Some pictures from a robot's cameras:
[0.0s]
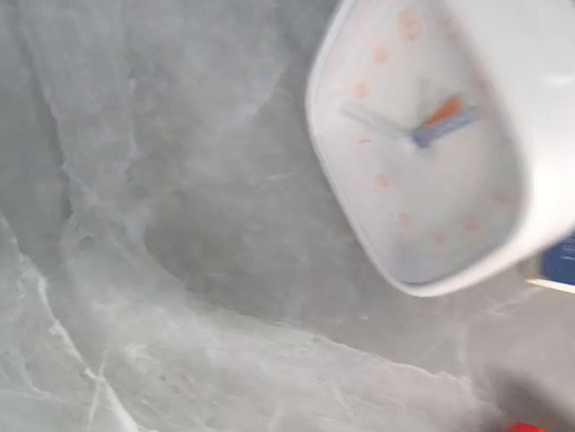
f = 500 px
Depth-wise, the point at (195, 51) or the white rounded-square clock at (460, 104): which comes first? the white rounded-square clock at (460, 104)
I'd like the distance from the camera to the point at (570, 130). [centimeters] approx. 12.1 centimetres
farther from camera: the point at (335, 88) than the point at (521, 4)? yes
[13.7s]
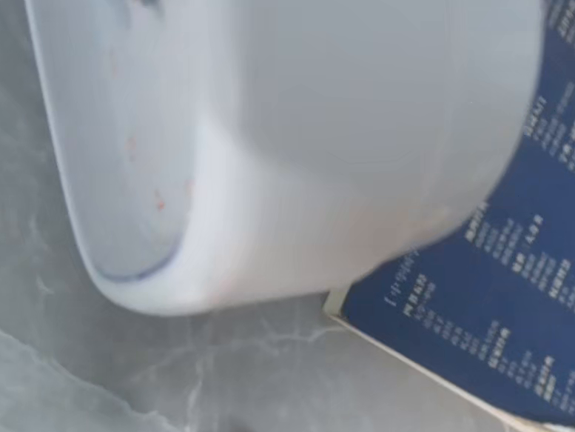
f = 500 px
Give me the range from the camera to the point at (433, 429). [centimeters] approx. 13.8 centimetres
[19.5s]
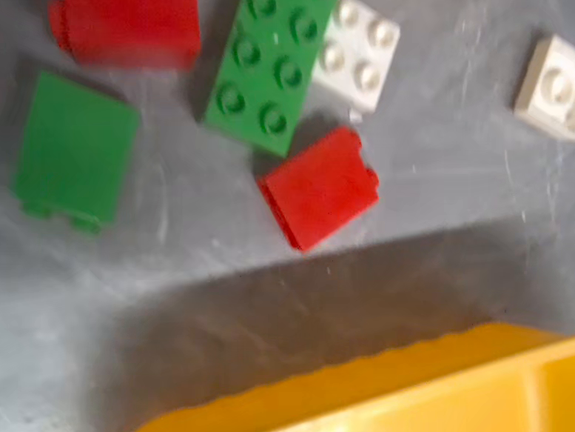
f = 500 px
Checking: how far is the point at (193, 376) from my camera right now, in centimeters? approx. 19.6 centimetres
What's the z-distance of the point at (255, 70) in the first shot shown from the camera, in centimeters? approx. 22.0 centimetres
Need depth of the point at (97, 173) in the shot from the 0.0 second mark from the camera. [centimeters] approx. 20.7 centimetres
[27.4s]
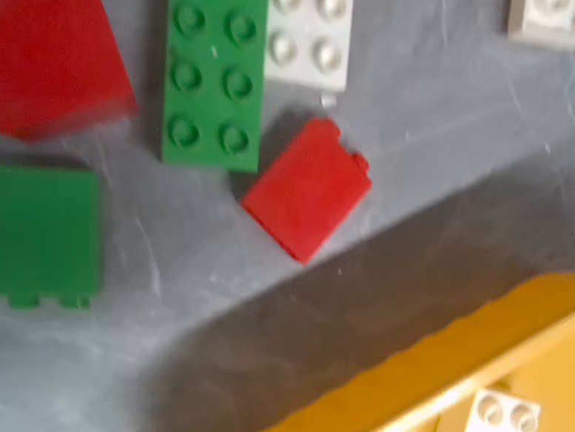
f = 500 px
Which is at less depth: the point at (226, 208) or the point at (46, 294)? the point at (46, 294)
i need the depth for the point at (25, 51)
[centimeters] approx. 14.7 centimetres
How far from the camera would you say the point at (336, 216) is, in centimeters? approx. 18.1 centimetres
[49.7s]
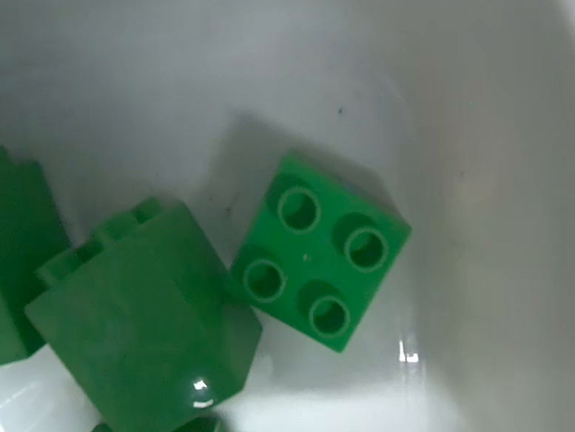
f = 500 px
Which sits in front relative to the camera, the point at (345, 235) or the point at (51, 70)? the point at (345, 235)
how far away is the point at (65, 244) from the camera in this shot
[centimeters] approx. 12.8 centimetres
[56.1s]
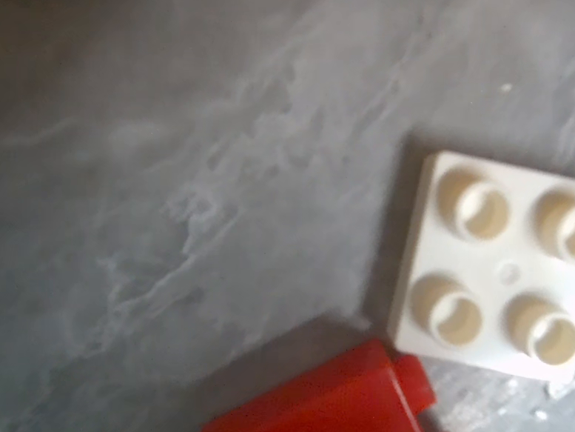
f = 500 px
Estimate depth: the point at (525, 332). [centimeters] approx. 7.8 centimetres
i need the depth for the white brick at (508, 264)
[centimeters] approx. 8.1 centimetres
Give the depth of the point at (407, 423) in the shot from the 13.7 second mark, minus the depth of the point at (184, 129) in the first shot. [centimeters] -7.6 centimetres
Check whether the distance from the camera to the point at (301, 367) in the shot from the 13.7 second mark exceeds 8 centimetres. yes
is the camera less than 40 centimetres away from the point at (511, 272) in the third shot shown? yes
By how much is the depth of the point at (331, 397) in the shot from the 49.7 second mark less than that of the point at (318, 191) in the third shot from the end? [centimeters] 4.9 centimetres
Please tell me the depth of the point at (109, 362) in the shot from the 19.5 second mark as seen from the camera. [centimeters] approx. 18.7 centimetres
